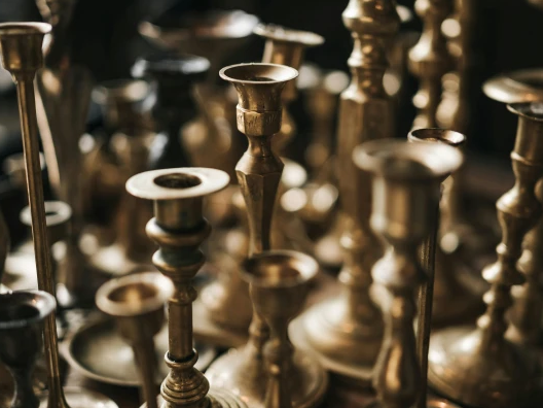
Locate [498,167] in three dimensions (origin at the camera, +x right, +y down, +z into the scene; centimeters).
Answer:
(44, -7, 143)

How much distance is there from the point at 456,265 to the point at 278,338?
1.77ft

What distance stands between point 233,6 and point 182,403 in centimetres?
141

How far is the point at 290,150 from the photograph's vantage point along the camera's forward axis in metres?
1.57

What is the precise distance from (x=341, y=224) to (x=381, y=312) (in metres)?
0.25

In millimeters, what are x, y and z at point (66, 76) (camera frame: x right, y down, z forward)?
(-257, -159, 951)

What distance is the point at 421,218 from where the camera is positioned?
488mm

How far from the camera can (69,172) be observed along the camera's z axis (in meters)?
1.00

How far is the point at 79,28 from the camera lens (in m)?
2.23

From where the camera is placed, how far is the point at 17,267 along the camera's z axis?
42.2 inches

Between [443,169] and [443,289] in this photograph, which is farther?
[443,289]

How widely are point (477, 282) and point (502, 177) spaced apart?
383mm

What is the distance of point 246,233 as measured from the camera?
1.01 metres

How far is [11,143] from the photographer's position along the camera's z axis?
4.85 ft

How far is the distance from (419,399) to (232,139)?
704 millimetres

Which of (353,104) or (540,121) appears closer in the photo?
(540,121)

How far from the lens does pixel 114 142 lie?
4.19 feet

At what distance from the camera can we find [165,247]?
0.60 m

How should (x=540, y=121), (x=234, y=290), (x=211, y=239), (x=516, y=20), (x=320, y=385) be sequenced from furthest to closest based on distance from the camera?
1. (x=516, y=20)
2. (x=211, y=239)
3. (x=234, y=290)
4. (x=320, y=385)
5. (x=540, y=121)

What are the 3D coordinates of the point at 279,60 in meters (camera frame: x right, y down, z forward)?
(0.01, -0.16, 0.83)

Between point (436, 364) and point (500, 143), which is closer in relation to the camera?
point (436, 364)

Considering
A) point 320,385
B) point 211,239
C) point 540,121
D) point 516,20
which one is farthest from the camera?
point 516,20

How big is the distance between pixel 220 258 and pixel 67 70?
0.34 m
